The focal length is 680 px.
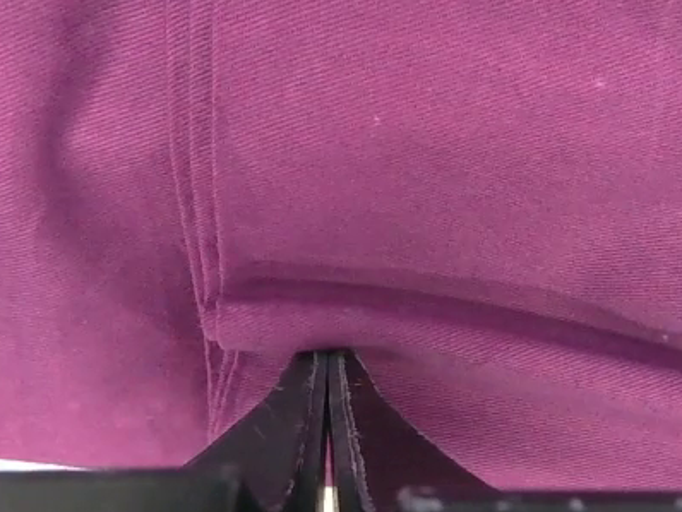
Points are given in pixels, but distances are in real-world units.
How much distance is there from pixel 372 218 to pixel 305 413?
4.3 centimetres

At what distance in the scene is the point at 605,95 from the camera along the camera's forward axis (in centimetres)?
11.1

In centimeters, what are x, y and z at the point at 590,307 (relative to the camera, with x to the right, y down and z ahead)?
(5.1, 1.1, 13.8)

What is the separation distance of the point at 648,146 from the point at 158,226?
9.1cm

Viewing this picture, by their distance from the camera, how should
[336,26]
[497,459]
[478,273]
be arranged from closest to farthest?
[336,26], [478,273], [497,459]

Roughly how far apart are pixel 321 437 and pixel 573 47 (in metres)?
0.072

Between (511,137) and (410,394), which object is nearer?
(511,137)

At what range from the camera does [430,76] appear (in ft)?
0.365

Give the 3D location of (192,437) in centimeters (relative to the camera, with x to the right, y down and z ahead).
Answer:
(-3.6, 4.4, 16.3)

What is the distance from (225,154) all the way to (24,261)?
5.2 centimetres

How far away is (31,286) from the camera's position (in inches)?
5.59

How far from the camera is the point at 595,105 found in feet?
0.367

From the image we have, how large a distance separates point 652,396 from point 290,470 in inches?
3.68

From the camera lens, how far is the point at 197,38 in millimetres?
111

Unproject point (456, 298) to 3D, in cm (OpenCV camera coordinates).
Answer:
(2.4, 0.9, 13.9)

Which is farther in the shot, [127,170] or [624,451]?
[624,451]

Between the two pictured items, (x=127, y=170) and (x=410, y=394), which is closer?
(x=127, y=170)

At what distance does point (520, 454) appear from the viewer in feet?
0.506

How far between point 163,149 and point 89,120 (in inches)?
0.56

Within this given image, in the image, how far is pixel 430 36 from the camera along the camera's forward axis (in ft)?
0.357

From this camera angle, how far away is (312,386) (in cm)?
11.3

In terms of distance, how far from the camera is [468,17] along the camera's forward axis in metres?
0.107

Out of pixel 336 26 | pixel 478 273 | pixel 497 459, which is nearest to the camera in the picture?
pixel 336 26
